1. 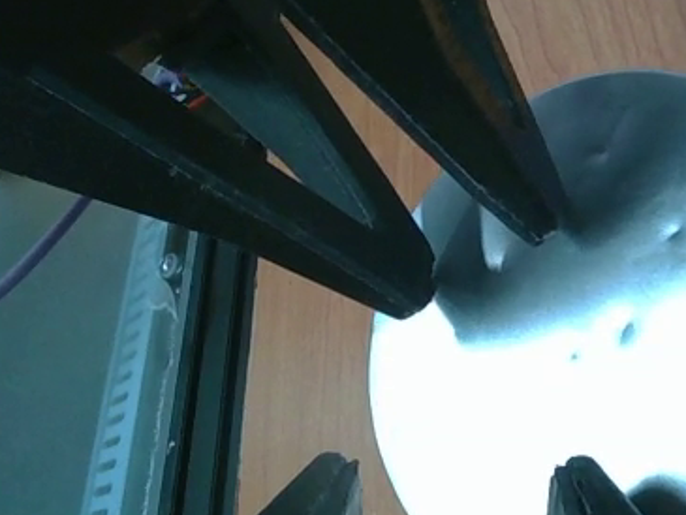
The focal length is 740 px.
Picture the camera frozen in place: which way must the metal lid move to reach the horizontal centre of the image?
left
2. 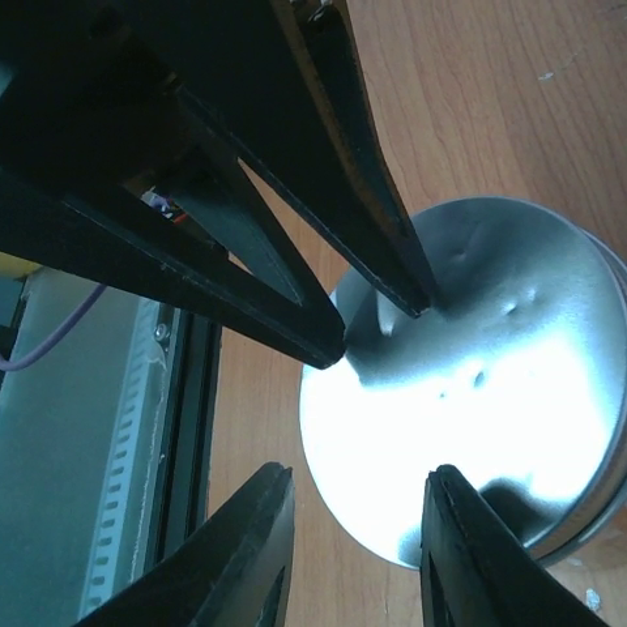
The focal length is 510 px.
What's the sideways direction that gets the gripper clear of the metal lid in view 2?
left
